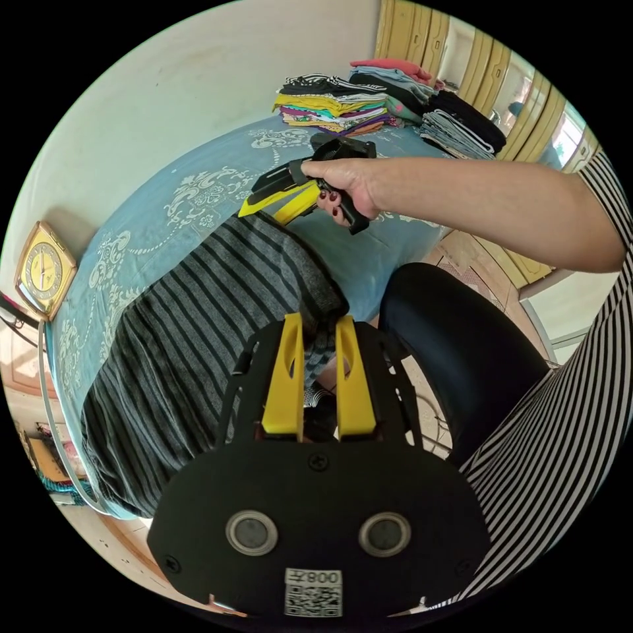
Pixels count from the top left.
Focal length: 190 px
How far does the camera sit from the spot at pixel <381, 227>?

559 mm

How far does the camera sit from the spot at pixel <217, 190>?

602 mm

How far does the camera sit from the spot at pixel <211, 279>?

406 mm

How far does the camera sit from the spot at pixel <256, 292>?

395 mm

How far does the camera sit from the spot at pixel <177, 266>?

416 mm

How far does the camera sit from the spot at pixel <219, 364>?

367 mm

